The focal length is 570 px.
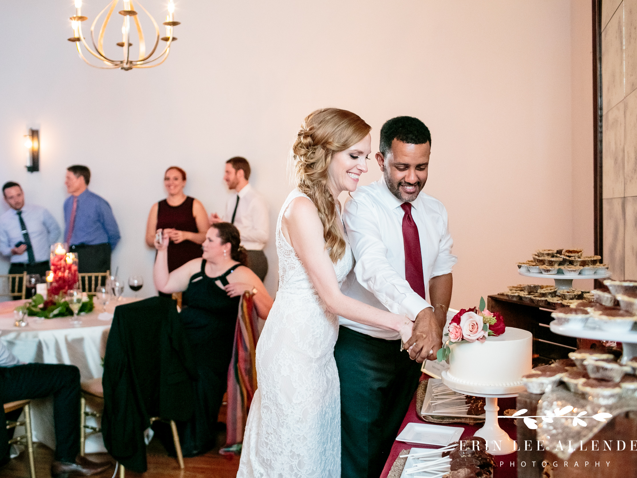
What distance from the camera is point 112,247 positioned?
5988mm

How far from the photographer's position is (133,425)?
287 centimetres

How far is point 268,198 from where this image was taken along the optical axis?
18.9 ft

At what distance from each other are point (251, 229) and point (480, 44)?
105 inches

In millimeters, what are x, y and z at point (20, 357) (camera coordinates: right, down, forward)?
(-1650, 654, 3112)

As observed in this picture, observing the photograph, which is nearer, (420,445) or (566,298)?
(420,445)

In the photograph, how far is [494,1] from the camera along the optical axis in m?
5.02

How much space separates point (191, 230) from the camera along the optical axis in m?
5.67

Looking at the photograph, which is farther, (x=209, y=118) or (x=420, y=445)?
(x=209, y=118)

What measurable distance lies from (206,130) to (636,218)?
431 centimetres

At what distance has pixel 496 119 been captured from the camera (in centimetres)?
505

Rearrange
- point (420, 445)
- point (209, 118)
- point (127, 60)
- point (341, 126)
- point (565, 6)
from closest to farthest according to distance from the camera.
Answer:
point (420, 445) → point (341, 126) → point (127, 60) → point (565, 6) → point (209, 118)

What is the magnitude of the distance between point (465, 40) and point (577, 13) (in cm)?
91

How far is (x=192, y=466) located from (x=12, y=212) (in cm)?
379

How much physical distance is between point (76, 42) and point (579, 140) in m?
3.79

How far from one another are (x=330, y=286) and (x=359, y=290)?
38 centimetres

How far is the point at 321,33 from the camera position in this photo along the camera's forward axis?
18.0ft

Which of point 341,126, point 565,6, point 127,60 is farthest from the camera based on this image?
point 565,6

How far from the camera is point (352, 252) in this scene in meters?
2.00

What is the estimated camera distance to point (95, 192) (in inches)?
240

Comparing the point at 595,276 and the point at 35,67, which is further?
the point at 35,67

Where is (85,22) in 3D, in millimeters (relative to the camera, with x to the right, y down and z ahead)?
(-2476, -2296, 5989)

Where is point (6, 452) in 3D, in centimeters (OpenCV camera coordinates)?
(-146, 100, 263)
